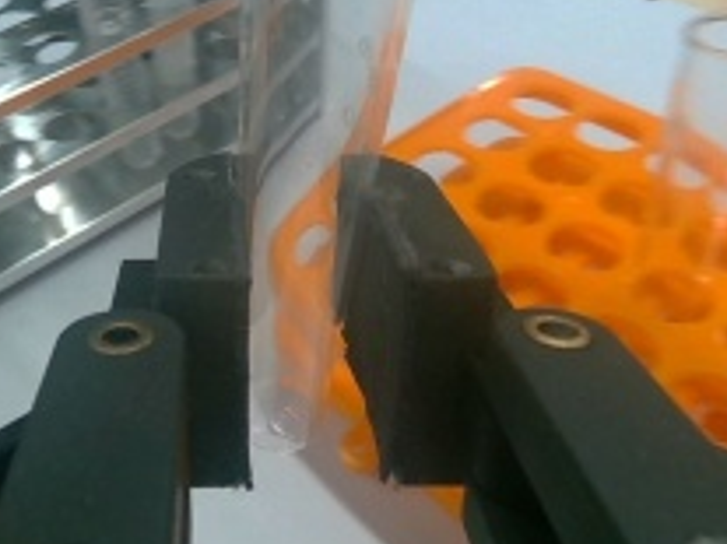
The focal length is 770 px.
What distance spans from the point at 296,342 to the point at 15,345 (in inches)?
6.82

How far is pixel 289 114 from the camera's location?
71 millimetres

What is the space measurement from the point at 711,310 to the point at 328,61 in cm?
14.8

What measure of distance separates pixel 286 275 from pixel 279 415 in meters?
0.031

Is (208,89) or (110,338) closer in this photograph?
(110,338)

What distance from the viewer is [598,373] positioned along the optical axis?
0.073 meters

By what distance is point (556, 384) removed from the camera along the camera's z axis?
0.071m

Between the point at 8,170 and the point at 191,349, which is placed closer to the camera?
the point at 191,349

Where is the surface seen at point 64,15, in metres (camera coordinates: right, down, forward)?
(-0.100, -0.086, 0.240)

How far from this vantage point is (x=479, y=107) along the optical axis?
0.243m

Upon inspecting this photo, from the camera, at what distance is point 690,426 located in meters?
0.067

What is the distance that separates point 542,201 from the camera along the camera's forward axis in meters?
0.212

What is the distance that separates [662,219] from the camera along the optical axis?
17.6 cm

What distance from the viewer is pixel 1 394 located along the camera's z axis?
0.223 m

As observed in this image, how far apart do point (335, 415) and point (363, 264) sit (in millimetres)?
135

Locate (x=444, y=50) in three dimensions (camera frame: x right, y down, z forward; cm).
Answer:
(3.6, -10.3, 35.9)

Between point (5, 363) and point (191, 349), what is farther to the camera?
point (5, 363)

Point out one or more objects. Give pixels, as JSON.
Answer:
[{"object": "clear glass tube", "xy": [321, 107]}]
